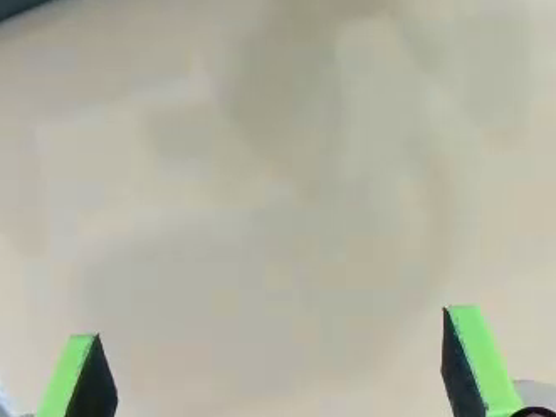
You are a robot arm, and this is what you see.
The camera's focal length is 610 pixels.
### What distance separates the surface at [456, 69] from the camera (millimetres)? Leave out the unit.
350

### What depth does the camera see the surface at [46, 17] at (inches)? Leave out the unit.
13.9

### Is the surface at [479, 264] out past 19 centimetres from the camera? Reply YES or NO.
YES.

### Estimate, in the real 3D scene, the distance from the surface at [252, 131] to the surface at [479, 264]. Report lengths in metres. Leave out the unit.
0.173

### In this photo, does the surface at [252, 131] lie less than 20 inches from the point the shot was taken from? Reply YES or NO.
YES.

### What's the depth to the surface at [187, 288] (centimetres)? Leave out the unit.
41.1

